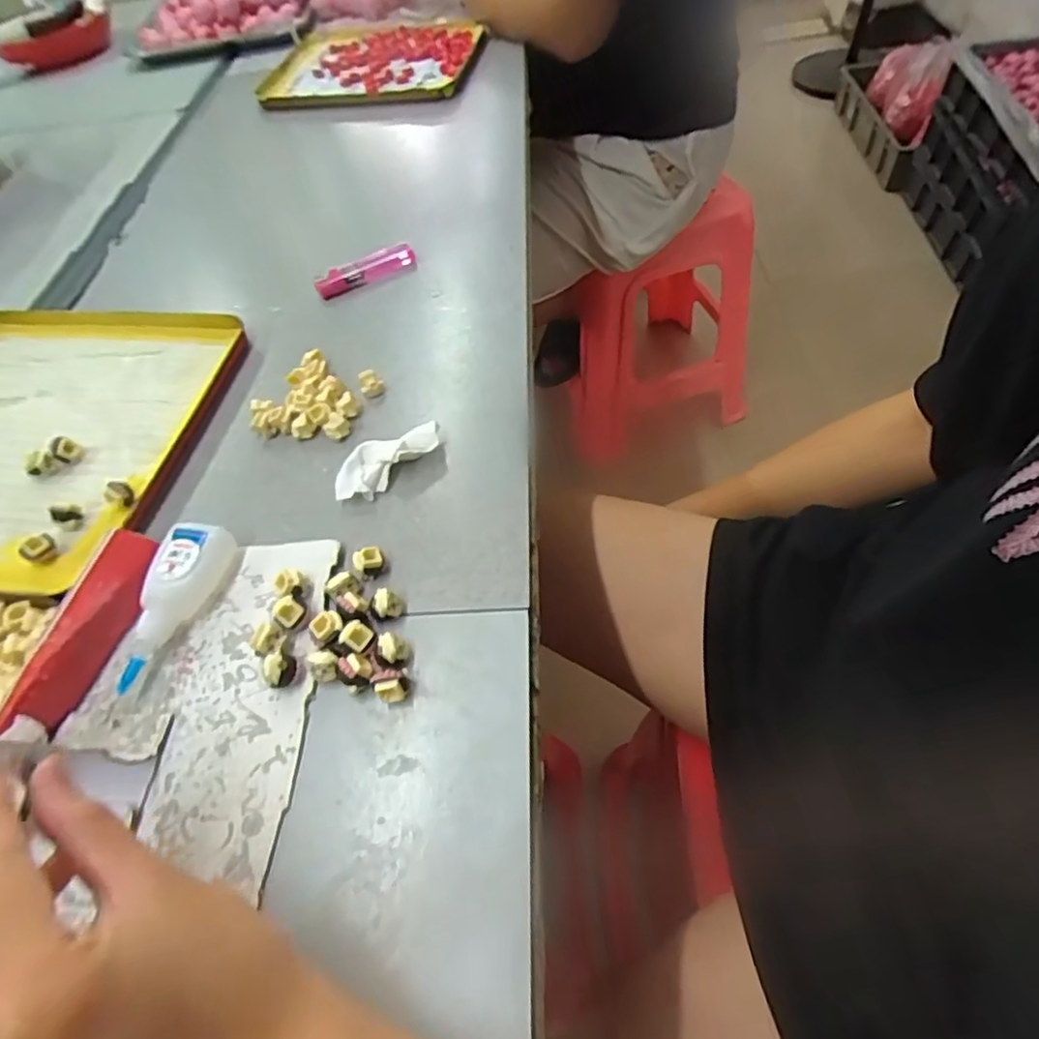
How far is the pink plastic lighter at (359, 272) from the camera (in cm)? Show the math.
Edge pixels: (316, 291), (415, 253)
Real span ≈ 8.4 cm
Apparent span = √((415 − 316)² + (291 − 253)²) = 106 px
Focal length ≈ 600 px
Distance from the camera = focal length × real span ÷ apparent span = 600 × 8.4 ÷ 106 = 47.5 cm
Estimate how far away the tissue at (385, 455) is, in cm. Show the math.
Edge pixels: (337, 500), (434, 421)
Real span ≈ 7.4 cm
Apparent span = √((434 − 337)² + (500 − 421)²) = 125 px
Distance from the camera = focal length × real span ÷ apparent span = 600 × 7.4 ÷ 125 = 35.5 cm
